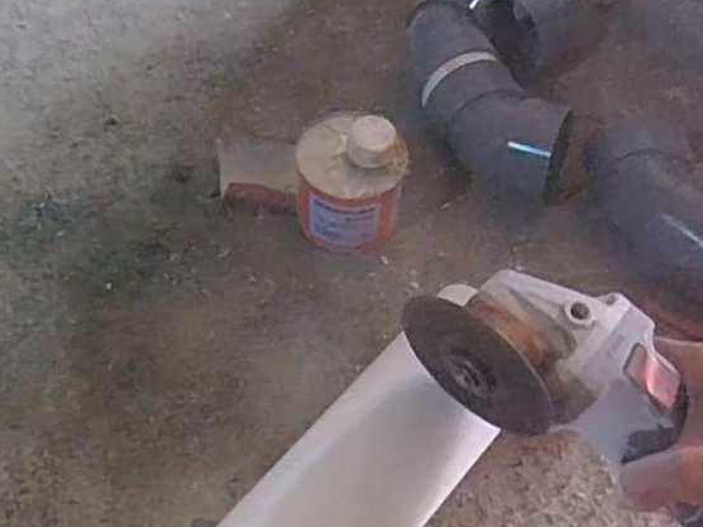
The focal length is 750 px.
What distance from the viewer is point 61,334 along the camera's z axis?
27.20 inches

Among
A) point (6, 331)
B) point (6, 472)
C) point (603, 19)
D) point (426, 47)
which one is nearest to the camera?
point (6, 472)

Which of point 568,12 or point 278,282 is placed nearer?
point 278,282

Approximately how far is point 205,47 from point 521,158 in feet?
1.416

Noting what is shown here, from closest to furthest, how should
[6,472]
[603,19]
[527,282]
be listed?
[527,282], [6,472], [603,19]

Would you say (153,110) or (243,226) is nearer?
(243,226)

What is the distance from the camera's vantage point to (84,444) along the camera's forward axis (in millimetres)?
627

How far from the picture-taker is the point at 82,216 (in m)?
0.765

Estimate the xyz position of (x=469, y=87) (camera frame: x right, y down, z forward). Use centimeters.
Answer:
(12.1, -18.0, 76.5)

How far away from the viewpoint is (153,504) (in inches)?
23.51

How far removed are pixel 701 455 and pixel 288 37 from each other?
735 mm

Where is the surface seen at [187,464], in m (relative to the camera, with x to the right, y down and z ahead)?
(-0.133, 0.163, 0.615)

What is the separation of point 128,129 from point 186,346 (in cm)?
29.3

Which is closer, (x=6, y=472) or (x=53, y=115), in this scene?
(x=6, y=472)

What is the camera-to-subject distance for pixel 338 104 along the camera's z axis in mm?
842

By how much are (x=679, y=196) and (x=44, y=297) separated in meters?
0.595

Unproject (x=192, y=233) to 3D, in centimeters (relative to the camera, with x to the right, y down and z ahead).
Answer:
(-15.8, -3.0, 75.1)

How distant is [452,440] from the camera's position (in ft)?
1.448

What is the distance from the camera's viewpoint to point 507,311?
1.261ft

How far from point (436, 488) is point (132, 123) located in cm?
57.9

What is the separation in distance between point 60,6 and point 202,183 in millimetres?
384

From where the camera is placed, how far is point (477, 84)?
76.3cm

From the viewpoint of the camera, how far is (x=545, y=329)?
38.3 cm
